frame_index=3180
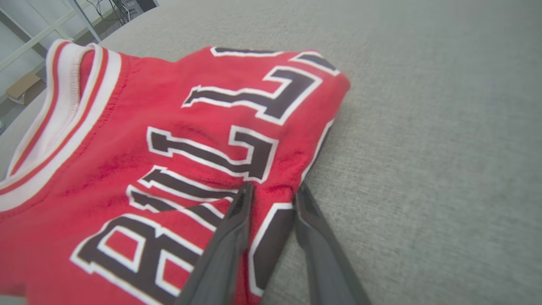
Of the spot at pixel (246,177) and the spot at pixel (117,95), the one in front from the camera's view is the spot at pixel (246,177).
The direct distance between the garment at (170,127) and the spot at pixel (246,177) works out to 4.6 cm.
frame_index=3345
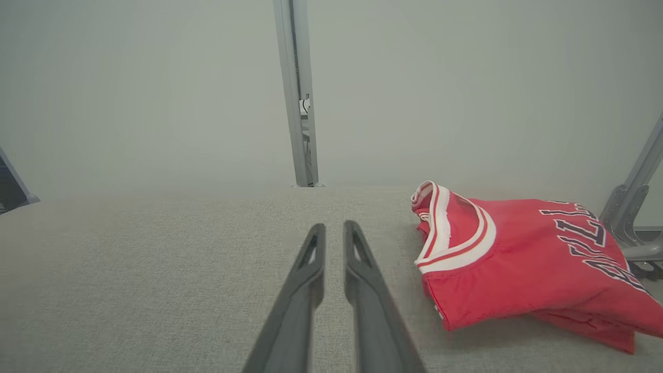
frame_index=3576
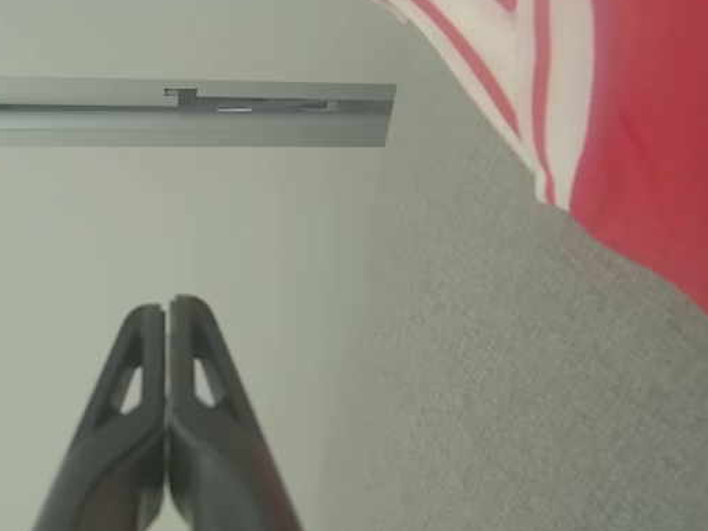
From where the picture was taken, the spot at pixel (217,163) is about 74.9 cm away.
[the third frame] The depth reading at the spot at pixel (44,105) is 67.0 cm.
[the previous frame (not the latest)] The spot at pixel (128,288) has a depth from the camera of 27.8 cm.
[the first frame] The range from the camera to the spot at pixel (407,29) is 12.3 cm.
